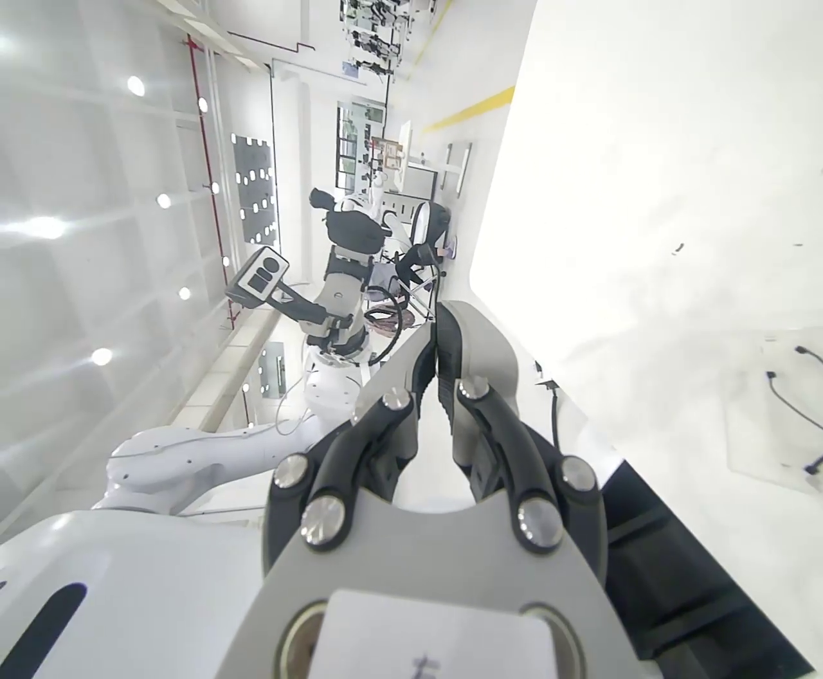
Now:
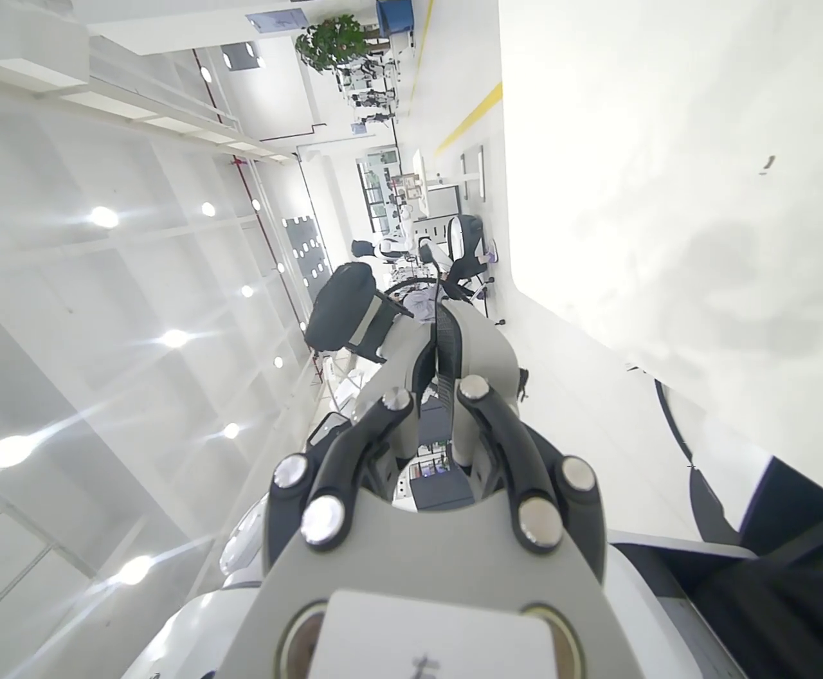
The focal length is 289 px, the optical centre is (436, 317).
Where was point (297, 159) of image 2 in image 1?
[269, 73]
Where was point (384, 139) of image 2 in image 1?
[374, 94]
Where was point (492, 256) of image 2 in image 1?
[450, 252]
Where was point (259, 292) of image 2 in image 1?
[179, 207]
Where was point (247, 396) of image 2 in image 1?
[132, 321]
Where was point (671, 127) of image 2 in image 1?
[633, 194]
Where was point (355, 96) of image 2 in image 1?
[356, 34]
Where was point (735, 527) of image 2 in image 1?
hidden
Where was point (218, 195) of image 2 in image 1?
[155, 74]
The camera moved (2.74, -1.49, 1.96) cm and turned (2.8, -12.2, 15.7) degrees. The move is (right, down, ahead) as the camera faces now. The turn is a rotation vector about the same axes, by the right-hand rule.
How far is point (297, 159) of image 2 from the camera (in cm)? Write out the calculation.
In image 1: (269, 73)
Lens distortion: small
With the camera's turn undone = (269, 73) rotated by (-2.8, 12.2, -15.7) degrees = (299, 159)
Shift in x = 299 - 297 = 2 px, too small to triangulate
Depth ≈ 681.7 cm
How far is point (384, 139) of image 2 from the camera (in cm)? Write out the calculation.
In image 1: (374, 94)
Lens distortion: small
With the camera's turn undone = (374, 94) rotated by (-2.8, 12.2, -15.7) degrees = (385, 139)
Shift in x = 385 - 384 = 1 px, too small to triangulate
Depth ≈ 660.8 cm
